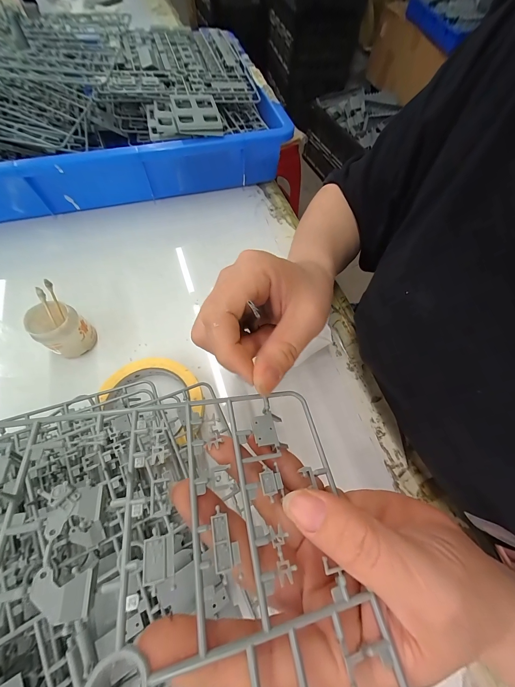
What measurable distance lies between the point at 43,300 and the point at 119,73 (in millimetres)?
341

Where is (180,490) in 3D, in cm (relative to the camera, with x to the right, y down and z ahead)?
(-3.5, 6.7, 12.1)

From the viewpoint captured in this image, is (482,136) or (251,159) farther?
(251,159)

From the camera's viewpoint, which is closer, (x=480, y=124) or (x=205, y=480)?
(x=205, y=480)

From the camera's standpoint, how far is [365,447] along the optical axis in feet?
0.85

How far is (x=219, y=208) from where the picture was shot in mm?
409

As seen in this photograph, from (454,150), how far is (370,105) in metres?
1.75

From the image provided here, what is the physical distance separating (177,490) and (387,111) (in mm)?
1943

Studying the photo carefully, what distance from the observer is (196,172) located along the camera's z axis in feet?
1.22

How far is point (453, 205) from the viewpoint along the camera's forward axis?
0.19 metres

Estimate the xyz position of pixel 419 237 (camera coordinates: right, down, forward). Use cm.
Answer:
(12.5, -8.2, 20.5)

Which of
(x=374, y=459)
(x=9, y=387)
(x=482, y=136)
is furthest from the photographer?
(x=9, y=387)

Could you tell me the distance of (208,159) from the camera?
35.8cm

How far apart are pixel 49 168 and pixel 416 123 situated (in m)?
0.38

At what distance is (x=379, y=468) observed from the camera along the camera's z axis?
0.822ft

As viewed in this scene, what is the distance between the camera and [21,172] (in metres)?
0.31

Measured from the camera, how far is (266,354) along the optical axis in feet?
0.49

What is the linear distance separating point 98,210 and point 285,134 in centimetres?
28.3

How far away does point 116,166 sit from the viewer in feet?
1.08

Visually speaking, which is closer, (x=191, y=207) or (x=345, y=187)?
(x=345, y=187)

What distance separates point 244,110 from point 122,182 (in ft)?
0.71

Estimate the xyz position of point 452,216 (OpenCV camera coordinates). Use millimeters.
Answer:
(140, -91, 191)

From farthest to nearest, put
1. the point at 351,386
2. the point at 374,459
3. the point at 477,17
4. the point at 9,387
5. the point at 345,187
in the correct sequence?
the point at 477,17
the point at 9,387
the point at 345,187
the point at 351,386
the point at 374,459
